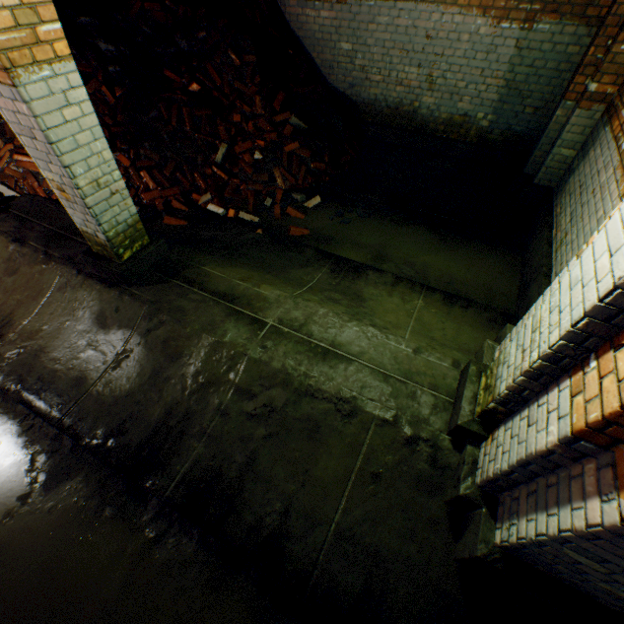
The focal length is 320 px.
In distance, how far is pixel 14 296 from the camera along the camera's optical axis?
3.62m

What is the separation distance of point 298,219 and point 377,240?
4.32 ft

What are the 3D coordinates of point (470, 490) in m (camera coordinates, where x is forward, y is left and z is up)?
(2.13, -1.07, -1.20)

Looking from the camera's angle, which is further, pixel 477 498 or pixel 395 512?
pixel 395 512

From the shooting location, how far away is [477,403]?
239cm

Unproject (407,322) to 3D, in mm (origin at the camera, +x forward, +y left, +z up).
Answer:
(3463, -1045, -121)

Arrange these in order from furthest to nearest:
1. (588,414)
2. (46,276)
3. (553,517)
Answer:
(46,276), (553,517), (588,414)

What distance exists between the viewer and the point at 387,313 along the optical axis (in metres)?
3.56

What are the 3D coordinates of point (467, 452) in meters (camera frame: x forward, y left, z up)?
(2.29, -1.12, -1.02)

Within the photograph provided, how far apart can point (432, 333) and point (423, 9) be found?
15.7ft

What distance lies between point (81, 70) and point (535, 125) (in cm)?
718

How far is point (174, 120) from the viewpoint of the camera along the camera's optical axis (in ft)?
16.1

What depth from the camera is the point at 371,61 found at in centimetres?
529

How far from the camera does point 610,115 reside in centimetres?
367

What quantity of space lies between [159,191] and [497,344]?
517 centimetres

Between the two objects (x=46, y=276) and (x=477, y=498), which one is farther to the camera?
(x=46, y=276)

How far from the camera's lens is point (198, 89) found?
519 centimetres

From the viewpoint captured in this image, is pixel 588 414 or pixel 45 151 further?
pixel 45 151

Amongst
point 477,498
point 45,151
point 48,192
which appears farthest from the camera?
point 48,192

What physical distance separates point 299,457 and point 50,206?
4.76 metres

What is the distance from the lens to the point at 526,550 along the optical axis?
176 cm

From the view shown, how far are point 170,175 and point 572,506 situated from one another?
593 centimetres

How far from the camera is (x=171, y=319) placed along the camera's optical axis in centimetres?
315
